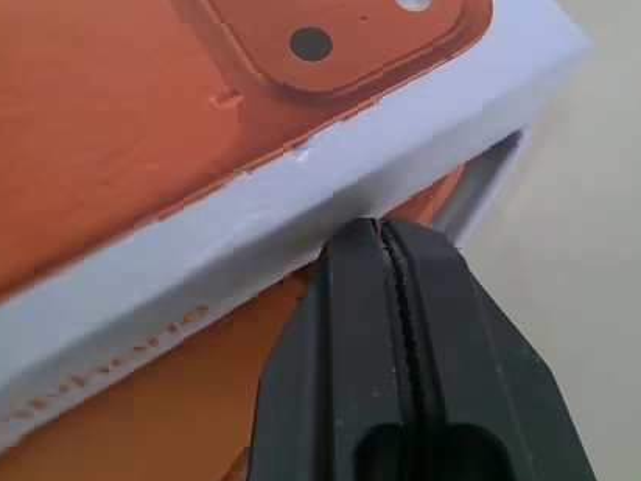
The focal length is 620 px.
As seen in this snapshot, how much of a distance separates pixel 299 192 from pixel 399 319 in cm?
2.5

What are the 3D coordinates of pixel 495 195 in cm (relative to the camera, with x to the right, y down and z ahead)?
(3.9, -1.0, 13.8)

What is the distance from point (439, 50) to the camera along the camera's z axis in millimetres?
97

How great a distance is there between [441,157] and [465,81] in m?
0.013

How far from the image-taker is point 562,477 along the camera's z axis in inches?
2.24

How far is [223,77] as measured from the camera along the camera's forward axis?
9.1 centimetres

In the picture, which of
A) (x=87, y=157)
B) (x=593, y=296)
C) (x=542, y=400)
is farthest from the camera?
(x=593, y=296)

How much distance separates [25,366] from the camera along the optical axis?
0.077m

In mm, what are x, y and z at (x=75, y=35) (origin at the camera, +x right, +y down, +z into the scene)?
(-37, -31, 91)

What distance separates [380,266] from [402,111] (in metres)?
0.027

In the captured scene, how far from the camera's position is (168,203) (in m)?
0.084

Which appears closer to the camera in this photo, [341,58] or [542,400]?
[542,400]

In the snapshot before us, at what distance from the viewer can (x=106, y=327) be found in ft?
0.262

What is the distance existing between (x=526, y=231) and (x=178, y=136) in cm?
8.6

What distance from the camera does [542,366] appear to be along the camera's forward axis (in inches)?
2.60

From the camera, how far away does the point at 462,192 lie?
5.36 inches

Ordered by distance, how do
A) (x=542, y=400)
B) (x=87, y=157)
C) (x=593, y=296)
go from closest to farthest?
(x=542, y=400) < (x=87, y=157) < (x=593, y=296)

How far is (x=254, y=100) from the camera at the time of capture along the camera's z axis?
9.0 cm

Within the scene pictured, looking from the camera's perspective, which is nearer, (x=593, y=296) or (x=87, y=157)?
(x=87, y=157)

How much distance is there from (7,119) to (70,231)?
2.0cm

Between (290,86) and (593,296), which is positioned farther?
(593,296)

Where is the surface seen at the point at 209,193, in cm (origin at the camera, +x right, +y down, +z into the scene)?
(-1.5, -0.7, 8.5)

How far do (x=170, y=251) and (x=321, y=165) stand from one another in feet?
0.079
